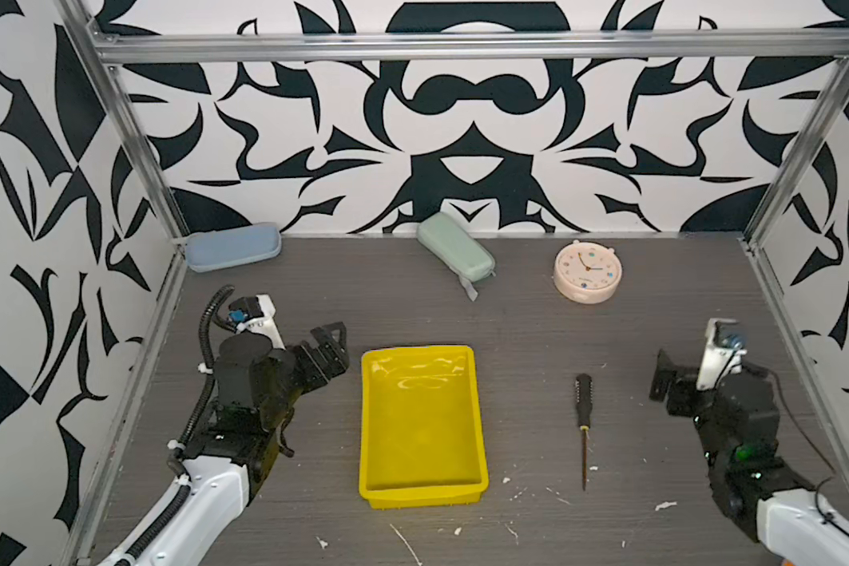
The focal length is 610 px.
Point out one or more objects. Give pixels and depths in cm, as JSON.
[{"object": "pink round alarm clock", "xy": [586, 272], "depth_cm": 114.2}]
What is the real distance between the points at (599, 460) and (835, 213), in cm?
59.5
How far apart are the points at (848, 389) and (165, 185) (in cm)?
127.6
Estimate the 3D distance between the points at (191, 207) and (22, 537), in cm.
66.4
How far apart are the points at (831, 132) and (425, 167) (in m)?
0.714
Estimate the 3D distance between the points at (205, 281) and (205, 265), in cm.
3.3
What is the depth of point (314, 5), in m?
0.919
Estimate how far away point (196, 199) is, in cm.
119.3
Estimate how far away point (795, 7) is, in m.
0.923
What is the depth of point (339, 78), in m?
1.011
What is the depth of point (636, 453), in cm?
93.1
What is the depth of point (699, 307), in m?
1.127
